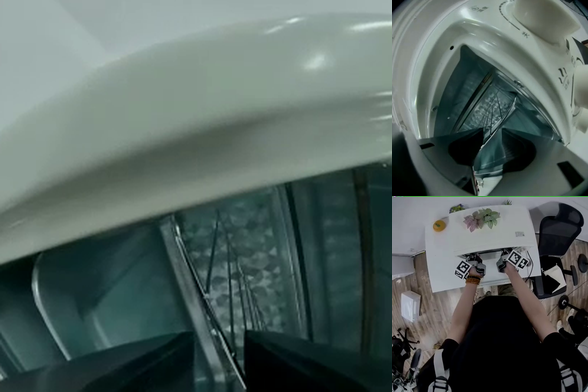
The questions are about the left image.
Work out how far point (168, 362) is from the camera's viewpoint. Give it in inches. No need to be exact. About 3 inches
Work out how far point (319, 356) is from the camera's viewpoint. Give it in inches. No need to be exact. About 2 inches
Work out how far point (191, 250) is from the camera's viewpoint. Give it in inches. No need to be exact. About 12 inches
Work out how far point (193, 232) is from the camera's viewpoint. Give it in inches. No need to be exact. About 12 inches
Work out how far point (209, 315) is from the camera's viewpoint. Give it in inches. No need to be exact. About 12 inches
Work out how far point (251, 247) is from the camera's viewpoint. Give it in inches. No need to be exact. About 11 inches
